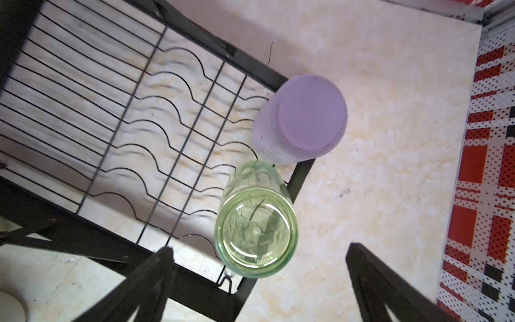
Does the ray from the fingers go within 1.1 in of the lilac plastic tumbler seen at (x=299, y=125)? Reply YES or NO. NO.
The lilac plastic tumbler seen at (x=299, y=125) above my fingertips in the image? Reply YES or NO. YES.
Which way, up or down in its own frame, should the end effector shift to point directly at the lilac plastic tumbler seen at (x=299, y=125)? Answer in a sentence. In the gripper's own frame, the vertical direction toward the lilac plastic tumbler seen at (x=299, y=125) is up.
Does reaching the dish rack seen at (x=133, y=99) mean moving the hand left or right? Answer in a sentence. Compared with the jaws, the dish rack seen at (x=133, y=99) is off to the left.
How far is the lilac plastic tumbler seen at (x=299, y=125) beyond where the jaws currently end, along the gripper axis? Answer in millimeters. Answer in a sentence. Ignoring sideways offset, the lilac plastic tumbler seen at (x=299, y=125) is ahead of the fingertips along the gripper's pointing direction by 79 mm.
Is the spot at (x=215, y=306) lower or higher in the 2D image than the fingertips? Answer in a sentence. The spot at (x=215, y=306) is lower in the 2D image.
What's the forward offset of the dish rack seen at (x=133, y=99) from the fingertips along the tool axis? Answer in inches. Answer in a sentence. Only counting the approach direction, the dish rack seen at (x=133, y=99) is forward of the fingertip plane by 7.9 in.
